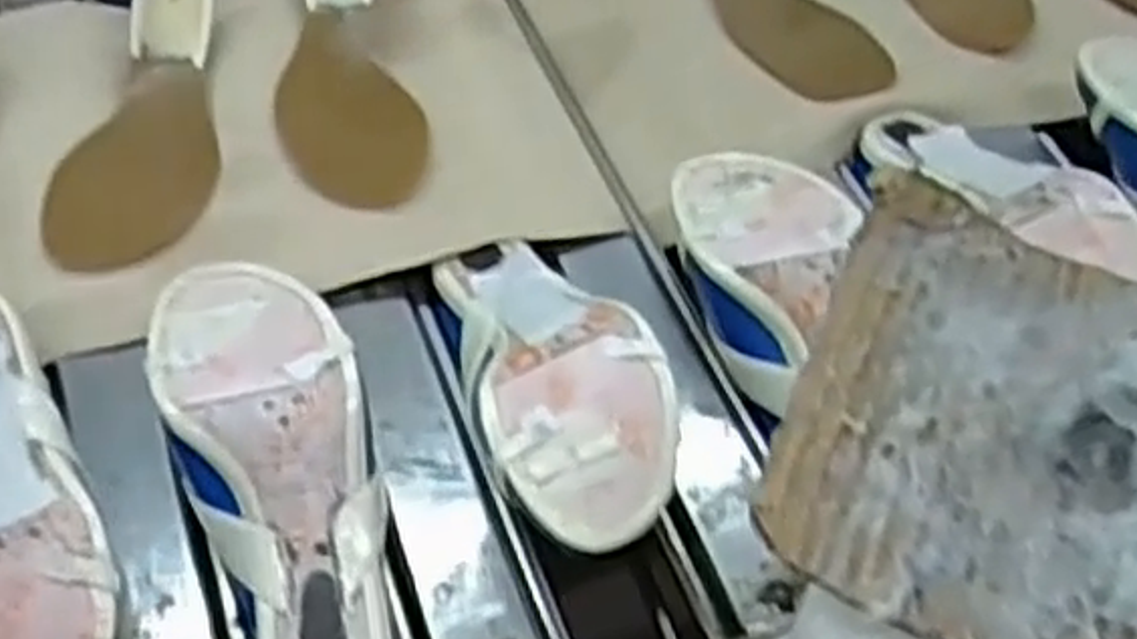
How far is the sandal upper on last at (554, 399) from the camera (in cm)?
63.2
